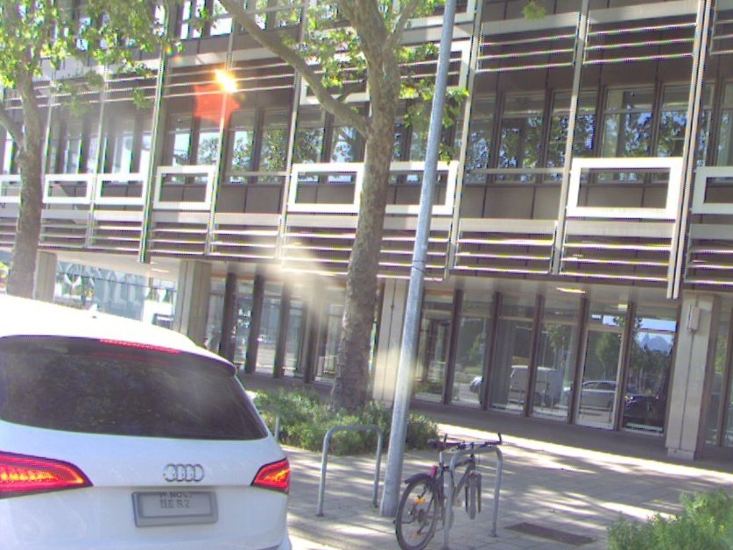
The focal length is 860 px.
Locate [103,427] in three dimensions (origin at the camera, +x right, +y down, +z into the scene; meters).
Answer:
(-1.00, 0.58, 3.49)

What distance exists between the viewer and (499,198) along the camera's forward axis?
19183mm

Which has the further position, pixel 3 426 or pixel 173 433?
pixel 173 433

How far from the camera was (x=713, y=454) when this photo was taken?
56.3ft

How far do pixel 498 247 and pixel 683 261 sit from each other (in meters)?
4.72

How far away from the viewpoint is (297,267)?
22775mm

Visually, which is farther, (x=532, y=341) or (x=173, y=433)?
(x=532, y=341)

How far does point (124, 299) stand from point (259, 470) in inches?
3221

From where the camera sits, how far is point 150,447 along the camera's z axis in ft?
11.7

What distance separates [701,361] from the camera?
16191 millimetres

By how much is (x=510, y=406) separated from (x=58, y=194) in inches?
615

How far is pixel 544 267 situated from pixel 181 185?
47.1 ft

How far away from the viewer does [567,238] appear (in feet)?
55.5

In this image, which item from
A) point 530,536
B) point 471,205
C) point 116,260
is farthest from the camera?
point 116,260

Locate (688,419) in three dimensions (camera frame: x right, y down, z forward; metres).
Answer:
(6.32, 2.68, 16.15)

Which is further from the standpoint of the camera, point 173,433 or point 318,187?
point 318,187

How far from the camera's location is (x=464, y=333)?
23.4 m

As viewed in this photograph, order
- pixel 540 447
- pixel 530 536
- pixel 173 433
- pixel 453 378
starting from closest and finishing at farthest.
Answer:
1. pixel 173 433
2. pixel 530 536
3. pixel 540 447
4. pixel 453 378

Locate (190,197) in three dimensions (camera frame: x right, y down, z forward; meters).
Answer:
(-4.78, -2.00, 25.56)

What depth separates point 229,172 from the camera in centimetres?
2526

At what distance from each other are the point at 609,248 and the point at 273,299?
1375 centimetres

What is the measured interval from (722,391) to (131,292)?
71.4 m

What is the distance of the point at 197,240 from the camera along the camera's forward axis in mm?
25135
